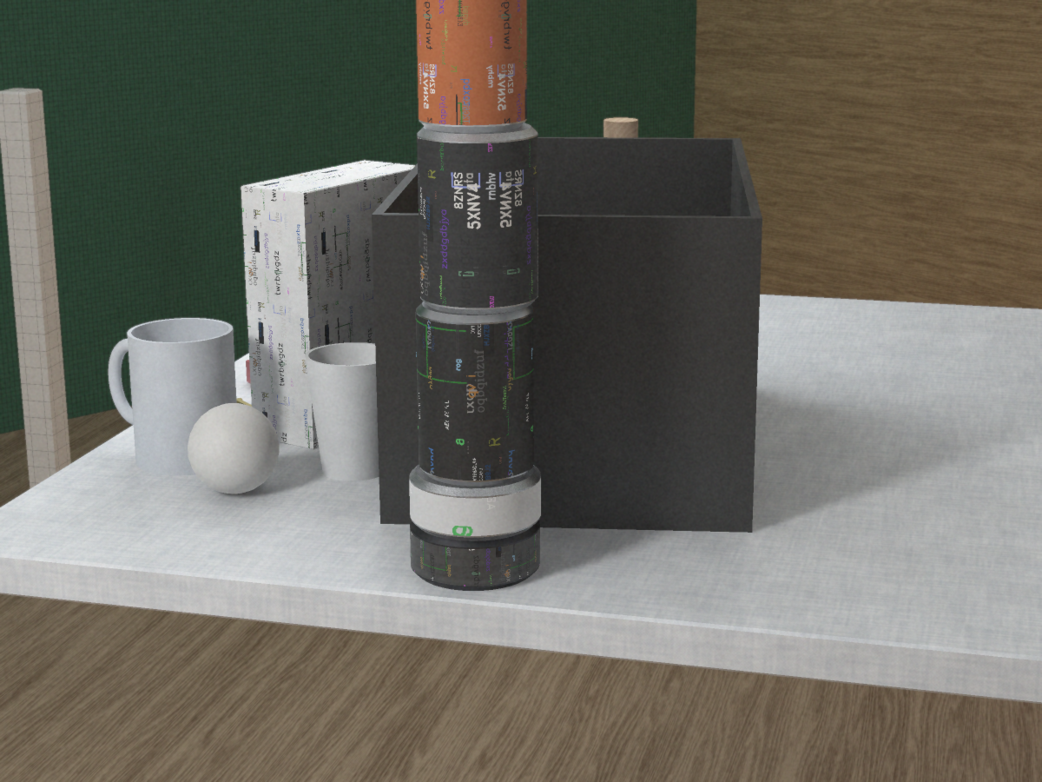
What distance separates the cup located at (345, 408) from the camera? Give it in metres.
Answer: That's 1.32 m.
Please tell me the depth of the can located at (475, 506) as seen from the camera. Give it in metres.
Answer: Around 1.11 m.
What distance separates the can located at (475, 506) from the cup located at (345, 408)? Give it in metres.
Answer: I'd say 0.24 m.
